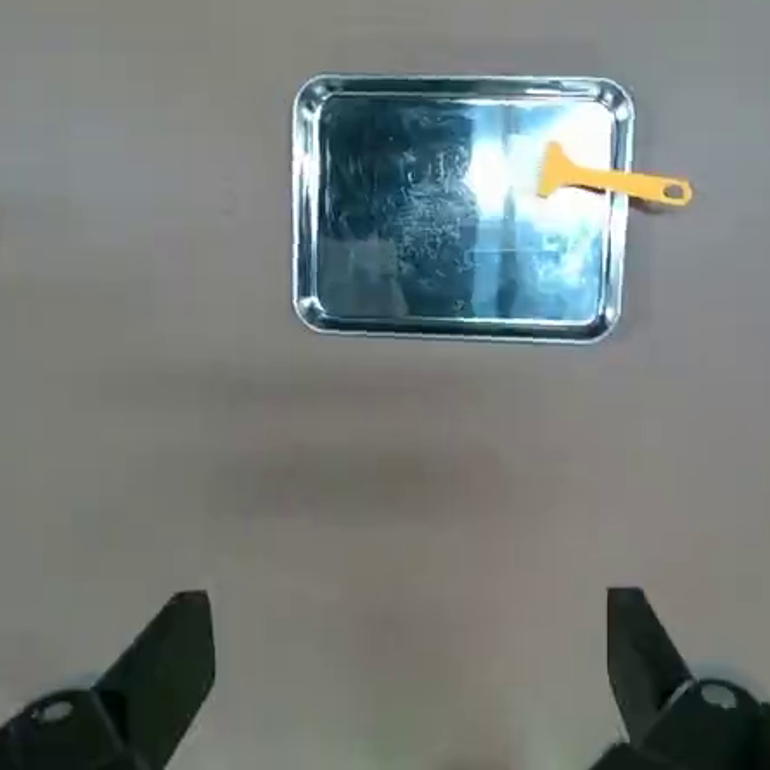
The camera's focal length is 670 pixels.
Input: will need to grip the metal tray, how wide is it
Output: Probably around 10.5 inches.
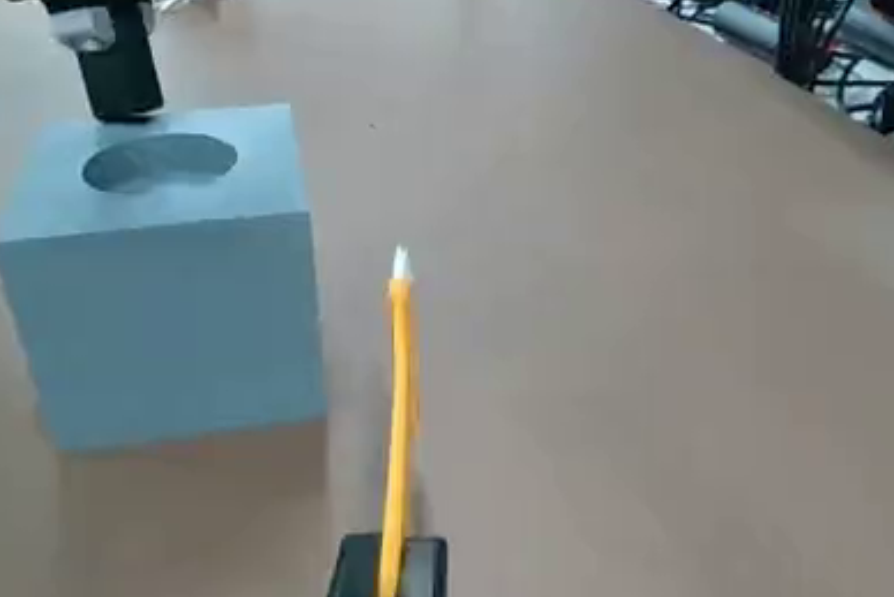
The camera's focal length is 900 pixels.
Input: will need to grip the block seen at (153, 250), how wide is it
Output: Probably around 3.4 inches.
